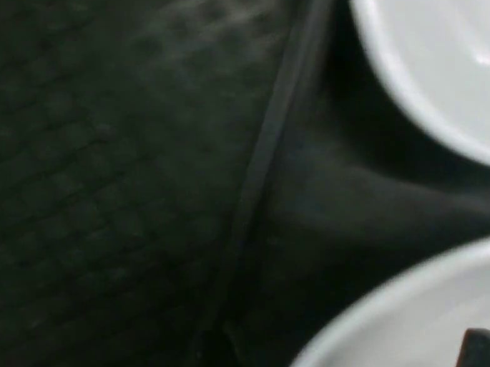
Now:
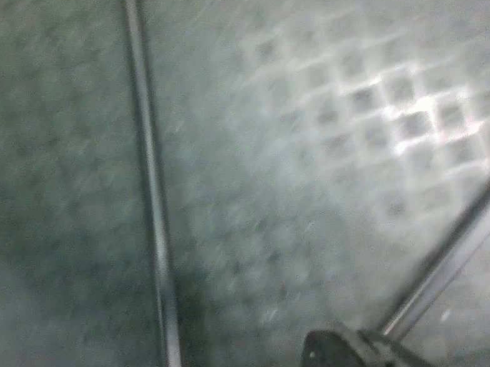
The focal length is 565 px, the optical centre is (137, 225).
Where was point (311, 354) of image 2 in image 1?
on the gripper
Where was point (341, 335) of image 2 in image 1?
on the gripper
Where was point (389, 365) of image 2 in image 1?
on the gripper
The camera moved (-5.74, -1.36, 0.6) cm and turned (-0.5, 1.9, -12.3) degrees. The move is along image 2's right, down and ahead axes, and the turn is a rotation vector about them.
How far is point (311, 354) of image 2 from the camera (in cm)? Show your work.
Same point in image 1: it moves with the camera, so can't triangulate
Depth by eye ≈ 10.1 cm
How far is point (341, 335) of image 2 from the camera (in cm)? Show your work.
Same point in image 1: it moves with the camera, so can't triangulate
Depth by eye ≈ 10.6 cm
